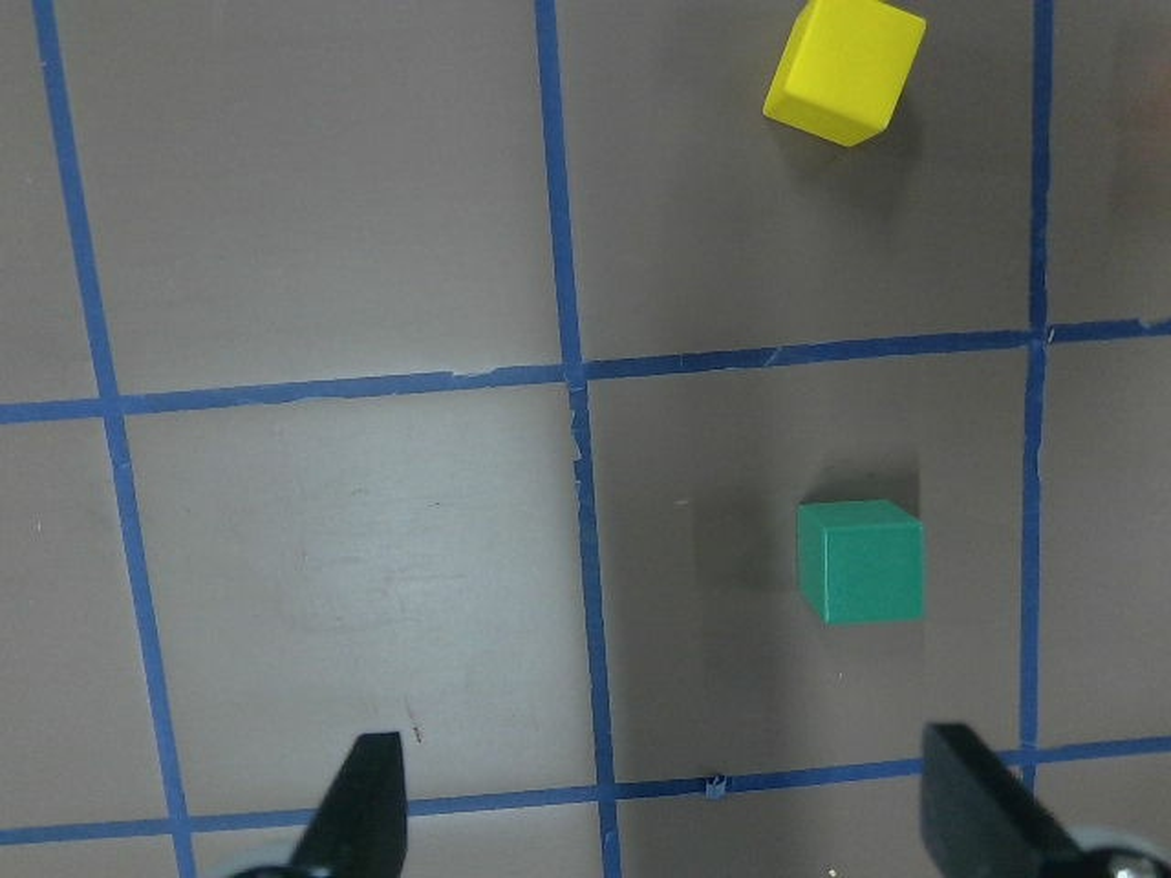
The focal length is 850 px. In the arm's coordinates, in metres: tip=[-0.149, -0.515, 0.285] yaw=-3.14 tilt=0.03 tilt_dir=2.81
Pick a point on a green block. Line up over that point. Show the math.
Green block: pixel (860, 547)
Spot straight below the gripper: (601, 483)
Error right in the image ≈ 0.123 m
Error up in the image ≈ -0.026 m
Image right, in the arm's axes = (cos(yaw), sin(yaw)) = (cos(-3.14), sin(-3.14)) = (-1.000, -0.002)
Image up, in the arm's axes = (-sin(yaw), cos(yaw)) = (0.002, -1.000)
Move = error right × image right + error up × image up = 0.123 × (-1.000, -0.002) + (-0.026) × (0.002, -1.000) = (-0.123, 0.026) m
Goal = tip + move = (-0.149, -0.515) + (-0.123, 0.026) = (-0.272, -0.489) m
Distance to move = √((-0.123)² + 0.026²) = 0.126 m
Already lined up (within 0.02 m)? 0.126 ≥ 0.02, so no
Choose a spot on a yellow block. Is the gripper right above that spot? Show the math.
Yellow block: pixel (848, 59)
Spot straight below the gripper: (601, 483)
Error right in the image ≈ 0.110 m
Error up in the image ≈ 0.196 m
Image right, in the arm's axes = (cos(yaw), sin(yaw)) = (cos(-3.14), sin(-3.14)) = (-1.000, -0.002)
Image up, in the arm's axes = (-sin(yaw), cos(yaw)) = (0.002, -1.000)
Move = error right × image right + error up × image up = 0.110 × (-1.000, -0.002) + 0.196 × (0.002, -1.000) = (-0.110, -0.196) m
Goal = tip + move = (-0.149, -0.515) + (-0.110, -0.196) = (-0.259, -0.711) m
Distance to move = √((-0.110)² + (-0.196)²) = 0.225 m
Lined up (within 0.02 m)? 0.225 ≥ 0.02, so no
